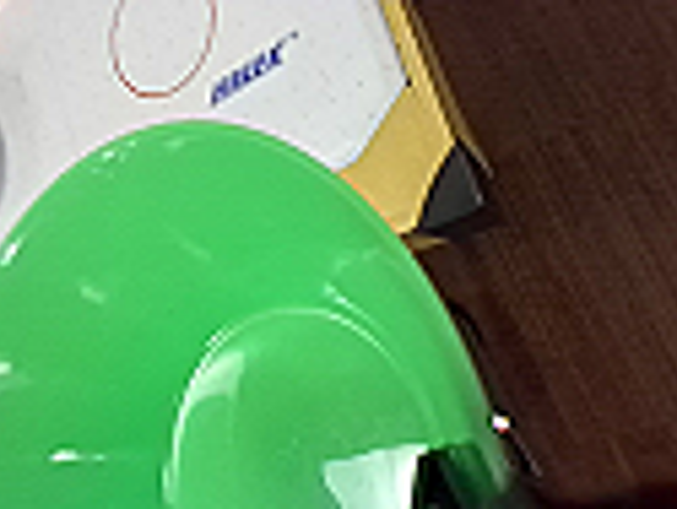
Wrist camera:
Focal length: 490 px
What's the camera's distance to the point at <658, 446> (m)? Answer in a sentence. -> The image puts the point at <658, 446> at a depth of 0.904 m.
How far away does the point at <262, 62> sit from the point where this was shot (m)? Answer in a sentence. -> The depth of the point at <262, 62> is 0.405 m.
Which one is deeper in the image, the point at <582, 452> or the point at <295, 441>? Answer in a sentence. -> Of the point at <295, 441> and the point at <582, 452>, the one sitting further away is the point at <582, 452>.
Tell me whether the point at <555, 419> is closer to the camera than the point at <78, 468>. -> no
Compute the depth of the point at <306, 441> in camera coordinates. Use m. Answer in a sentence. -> The depth at the point at <306, 441> is 0.162 m.
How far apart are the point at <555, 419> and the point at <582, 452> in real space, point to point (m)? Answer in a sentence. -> The distance of the point at <555, 419> from the point at <582, 452> is about 0.080 m.
